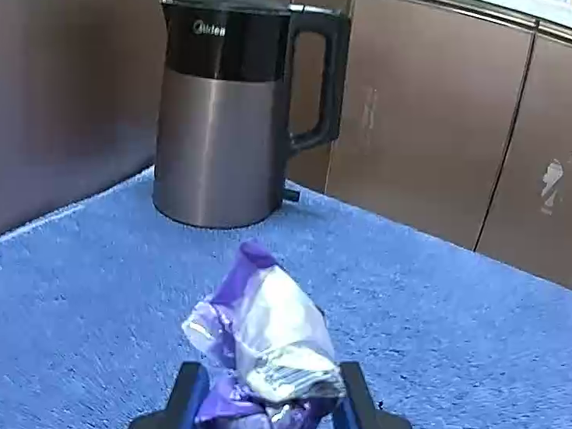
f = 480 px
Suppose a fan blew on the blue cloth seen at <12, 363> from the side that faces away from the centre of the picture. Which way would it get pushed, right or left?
right
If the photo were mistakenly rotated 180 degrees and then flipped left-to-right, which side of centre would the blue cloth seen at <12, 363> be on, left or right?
left
